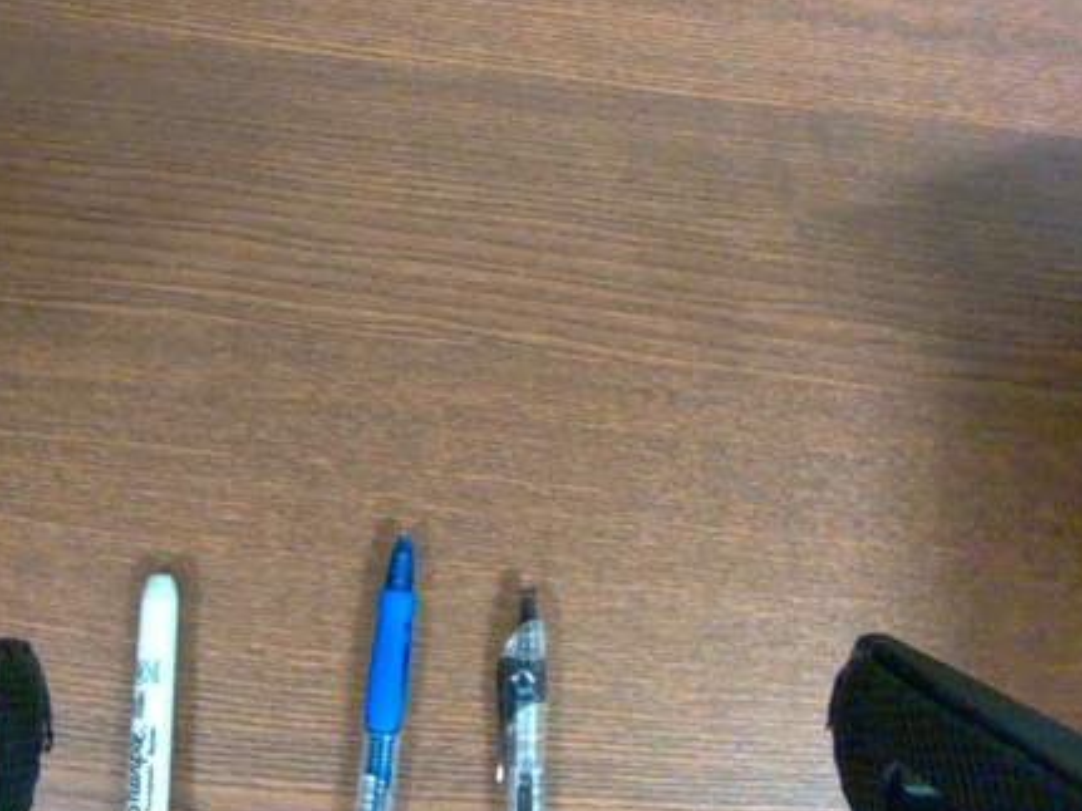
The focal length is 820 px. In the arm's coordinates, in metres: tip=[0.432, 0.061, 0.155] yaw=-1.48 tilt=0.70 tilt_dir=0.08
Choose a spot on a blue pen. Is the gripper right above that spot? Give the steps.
Blue pen: at (390, 691)
Going straight down, the gripper lands at: (440, 631)
Error right in the picture ≈ -0.015 m
Error up in the picture ≈ -0.017 m
Picture right, in the arm's axes = (cos(yaw), sin(yaw)) = (cos(-1.48), sin(-1.48)) = (0.091, -0.996)
Picture up, in the arm's axes = (-sin(yaw), cos(yaw)) = (0.996, 0.091)
Move = error right × picture right + error up × picture up = -0.015 × (0.091, -0.996) + (-0.017) × (0.996, 0.091) = (-0.018, 0.013) m
Goal = tip + move = (0.432, 0.061) + (-0.018, 0.013) = (0.414, 0.074) m
Distance to move = √((-0.018)² + 0.013²) = 0.022 m
Lined up (within 0.02 m)? 0.022 ≥ 0.02, so no
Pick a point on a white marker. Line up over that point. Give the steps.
White marker: at (154, 719)
Going straight down, the gripper lands at: (440, 631)
Error right in the picture ≈ -0.083 m
Error up in the picture ≈ -0.026 m
Picture right, in the arm's axes = (cos(yaw), sin(yaw)) = (cos(-1.48), sin(-1.48)) = (0.091, -0.996)
Picture up, in the arm's axes = (-sin(yaw), cos(yaw)) = (0.996, 0.091)
Move = error right × picture right + error up × picture up = -0.083 × (0.091, -0.996) + (-0.026) × (0.996, 0.091) = (-0.033, 0.080) m
Goal = tip + move = (0.432, 0.061) + (-0.033, 0.080) = (0.399, 0.141) m
Distance to move = √((-0.033)² + 0.080²) = 0.087 m
Lined up to begin with (within 0.02 m)? 0.087 ≥ 0.02, so no
